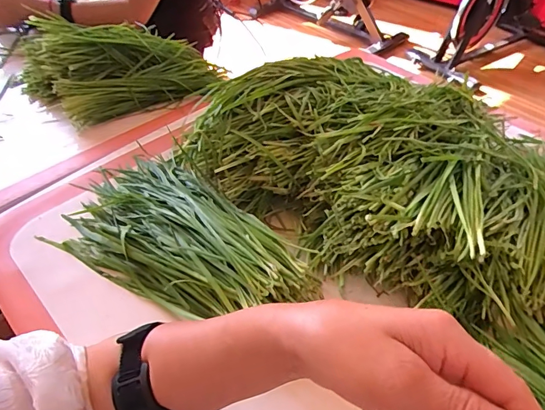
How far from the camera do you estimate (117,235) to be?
49.0cm

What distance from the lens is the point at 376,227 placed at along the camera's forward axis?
422 mm

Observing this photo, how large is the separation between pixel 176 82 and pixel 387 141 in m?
0.405

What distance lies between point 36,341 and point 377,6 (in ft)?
9.238

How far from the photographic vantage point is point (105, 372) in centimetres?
30.7

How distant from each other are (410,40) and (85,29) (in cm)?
224.5

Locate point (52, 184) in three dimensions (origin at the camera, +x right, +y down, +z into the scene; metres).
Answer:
(-0.304, -0.028, 0.573)

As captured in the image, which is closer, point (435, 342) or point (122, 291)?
point (435, 342)

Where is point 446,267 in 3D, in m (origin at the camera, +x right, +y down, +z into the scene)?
(0.185, 0.066, 0.437)

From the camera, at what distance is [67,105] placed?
0.659 m

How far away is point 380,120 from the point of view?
51.1 centimetres

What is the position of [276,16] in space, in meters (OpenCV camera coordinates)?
(0.027, -1.213, 2.655)

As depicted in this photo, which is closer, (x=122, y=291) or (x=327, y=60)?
(x=122, y=291)

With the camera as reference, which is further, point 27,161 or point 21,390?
point 27,161

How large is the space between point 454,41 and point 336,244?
7.007 feet

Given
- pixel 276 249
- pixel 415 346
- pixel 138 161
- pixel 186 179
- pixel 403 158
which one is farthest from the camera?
pixel 138 161

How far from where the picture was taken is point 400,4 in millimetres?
2594

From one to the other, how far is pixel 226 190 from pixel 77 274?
19.9cm

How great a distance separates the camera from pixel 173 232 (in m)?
0.473

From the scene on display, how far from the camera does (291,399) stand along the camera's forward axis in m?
0.380

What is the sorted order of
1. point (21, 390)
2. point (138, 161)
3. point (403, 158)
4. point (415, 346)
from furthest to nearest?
point (138, 161)
point (403, 158)
point (21, 390)
point (415, 346)

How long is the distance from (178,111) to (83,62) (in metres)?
0.168

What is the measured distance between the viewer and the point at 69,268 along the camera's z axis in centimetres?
47.7
